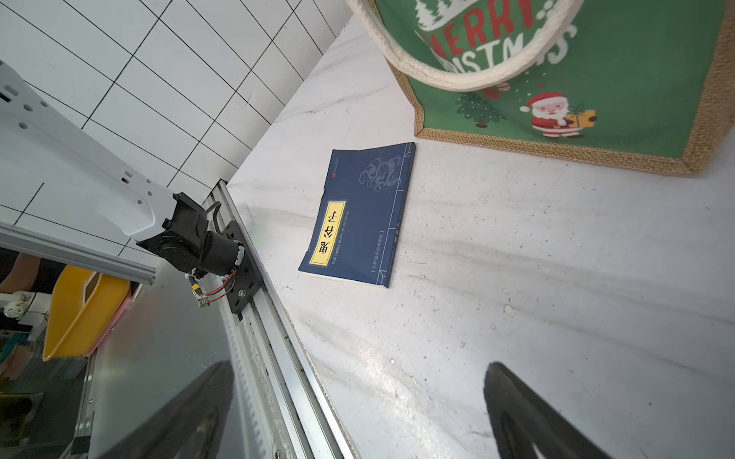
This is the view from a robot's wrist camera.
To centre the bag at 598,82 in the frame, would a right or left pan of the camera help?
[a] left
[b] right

b

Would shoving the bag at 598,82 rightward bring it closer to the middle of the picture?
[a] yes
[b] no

b

